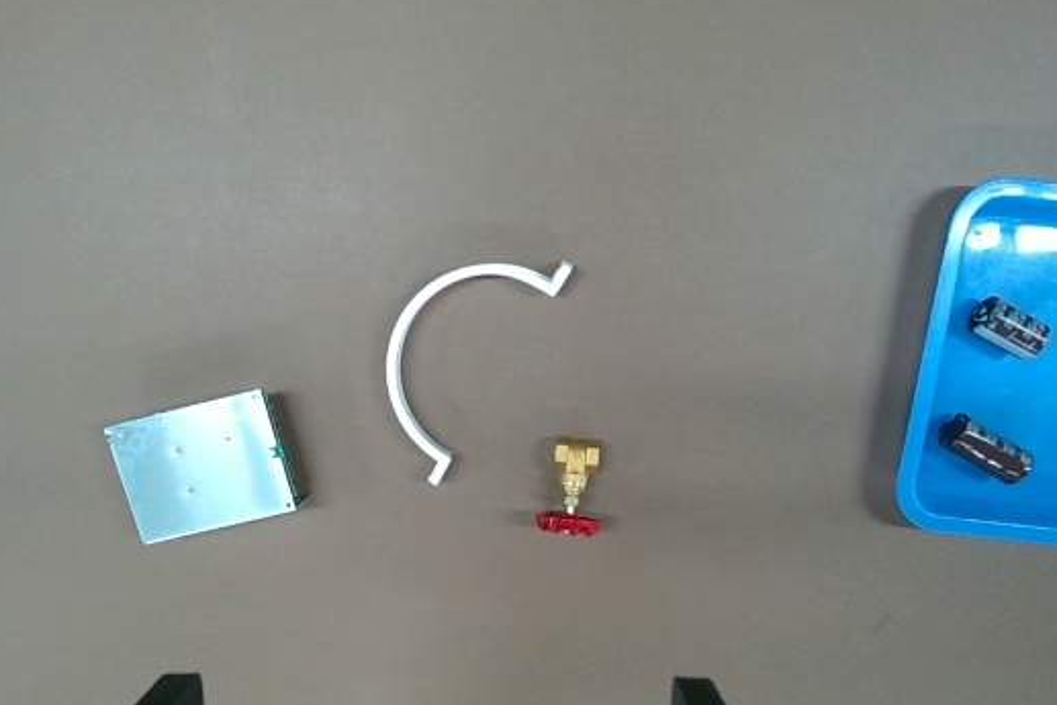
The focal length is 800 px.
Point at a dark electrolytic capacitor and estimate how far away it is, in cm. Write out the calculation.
Position in the image: (963, 434)
Edges: (945, 425), (1026, 473)
Size in the image = √((1026 − 945)² + (473 − 425)²) = 94 px
Physical size ≈ 6.7 cm
Depth = focal length × physical size / size in the image = 800 × 6.7 / 94 = 57.0 cm
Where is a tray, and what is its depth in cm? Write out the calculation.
Position in the image: (1041, 244)
Edges: (1016, 180), (1016, 538)
Size in the image = 538 − 180 = 358 px
Physical size ≈ 26.7 cm
Depth = focal length × physical size / size in the image = 800 × 26.7 / 358 = 59.7 cm
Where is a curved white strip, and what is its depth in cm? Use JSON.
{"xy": [524, 274], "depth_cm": 59.4}
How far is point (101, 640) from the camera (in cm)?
68.3
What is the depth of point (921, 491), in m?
0.626
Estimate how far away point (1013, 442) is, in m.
0.619
